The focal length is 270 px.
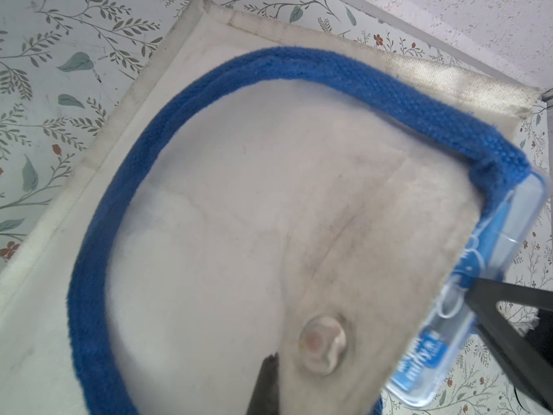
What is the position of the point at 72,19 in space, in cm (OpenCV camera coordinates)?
(-20.8, -18.1, 29.5)

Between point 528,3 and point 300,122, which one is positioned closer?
point 300,122

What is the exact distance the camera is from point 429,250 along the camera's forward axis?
71 millimetres

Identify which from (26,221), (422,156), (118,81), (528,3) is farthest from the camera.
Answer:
(528,3)

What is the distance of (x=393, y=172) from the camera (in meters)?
0.090

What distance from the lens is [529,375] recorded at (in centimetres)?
12.7

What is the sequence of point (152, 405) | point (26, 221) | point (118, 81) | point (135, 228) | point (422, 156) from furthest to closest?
point (118, 81) → point (26, 221) → point (135, 228) → point (152, 405) → point (422, 156)

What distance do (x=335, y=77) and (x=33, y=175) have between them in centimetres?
30.1

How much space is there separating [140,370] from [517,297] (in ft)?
0.638

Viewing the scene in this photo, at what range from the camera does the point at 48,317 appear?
151mm

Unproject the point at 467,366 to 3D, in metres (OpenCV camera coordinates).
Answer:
(0.324, 0.252, 0.442)

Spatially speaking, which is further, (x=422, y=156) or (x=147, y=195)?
(x=147, y=195)

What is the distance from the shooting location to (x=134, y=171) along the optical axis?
0.147 m

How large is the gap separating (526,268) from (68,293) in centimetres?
71.7

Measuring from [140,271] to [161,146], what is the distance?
61 mm

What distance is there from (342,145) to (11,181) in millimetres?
314

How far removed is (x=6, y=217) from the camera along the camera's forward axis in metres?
0.261

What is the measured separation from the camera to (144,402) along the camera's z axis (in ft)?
0.384

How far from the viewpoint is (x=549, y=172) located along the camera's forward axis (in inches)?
25.06

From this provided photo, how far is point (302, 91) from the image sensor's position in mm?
126

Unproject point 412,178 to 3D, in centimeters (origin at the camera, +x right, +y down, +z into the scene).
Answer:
(4.3, -0.9, 8.5)

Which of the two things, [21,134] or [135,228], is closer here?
[135,228]
